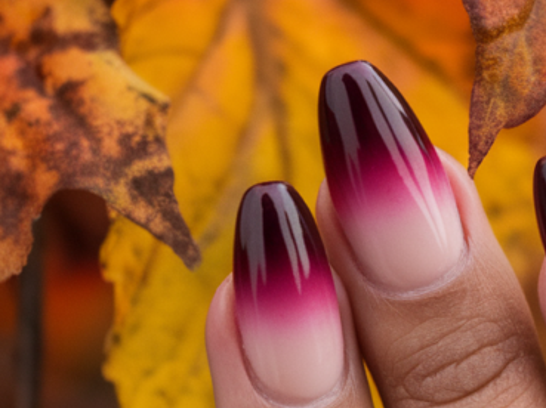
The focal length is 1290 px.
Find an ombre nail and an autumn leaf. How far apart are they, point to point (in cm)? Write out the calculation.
Ombre nail: at (385, 182), depth ≈ 13.2 cm
Autumn leaf: at (268, 80), depth ≈ 13.6 cm
Gap across the image ≈ 1.6 cm
Depth gap = 13.6 − 13.2 = 0.4 cm
Straight-line distance = √(gap across the image² + depth gap²) = √(1.6² + 0.4²) = 1.6 cm
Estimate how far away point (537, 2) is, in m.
0.107
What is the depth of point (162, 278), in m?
0.127
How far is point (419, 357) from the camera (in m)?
0.144
